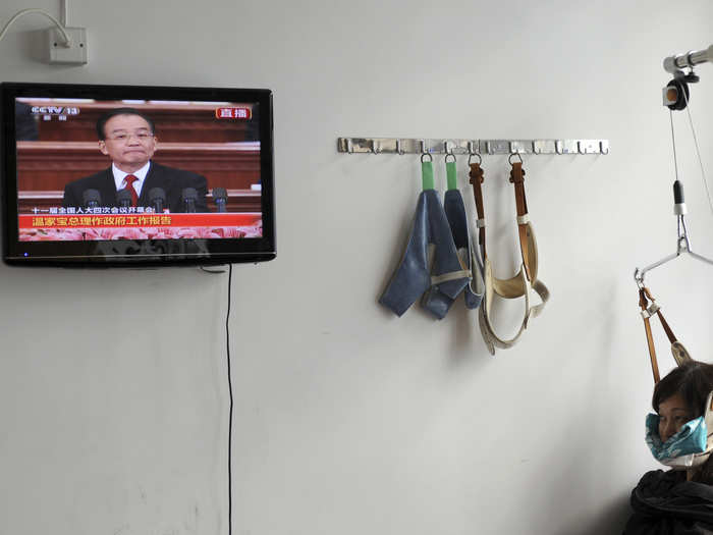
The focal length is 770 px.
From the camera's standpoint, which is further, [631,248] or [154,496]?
[631,248]

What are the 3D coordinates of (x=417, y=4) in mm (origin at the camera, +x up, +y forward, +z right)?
(787, 2297, 182)

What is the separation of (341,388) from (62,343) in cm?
77

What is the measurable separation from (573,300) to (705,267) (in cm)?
53

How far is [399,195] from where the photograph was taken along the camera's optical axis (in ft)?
7.45

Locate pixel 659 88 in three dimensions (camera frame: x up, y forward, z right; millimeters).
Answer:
(596, 2549, 1007)

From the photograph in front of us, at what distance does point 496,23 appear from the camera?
2371mm

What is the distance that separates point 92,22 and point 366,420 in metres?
1.33

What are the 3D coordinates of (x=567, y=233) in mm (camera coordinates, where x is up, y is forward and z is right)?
(107, 2439, 672)

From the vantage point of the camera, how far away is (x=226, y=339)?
6.94ft

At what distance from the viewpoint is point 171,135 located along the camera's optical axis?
77.2 inches

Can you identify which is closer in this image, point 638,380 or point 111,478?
point 111,478

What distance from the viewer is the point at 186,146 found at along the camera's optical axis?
6.45 ft

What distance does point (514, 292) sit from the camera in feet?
7.55

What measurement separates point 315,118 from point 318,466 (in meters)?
0.99

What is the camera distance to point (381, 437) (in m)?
2.24

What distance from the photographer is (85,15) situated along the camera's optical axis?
2.02 metres

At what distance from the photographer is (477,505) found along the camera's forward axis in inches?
91.7

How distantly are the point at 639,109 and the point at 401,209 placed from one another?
91 centimetres

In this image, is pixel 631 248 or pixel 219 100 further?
pixel 631 248

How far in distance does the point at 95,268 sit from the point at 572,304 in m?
1.45
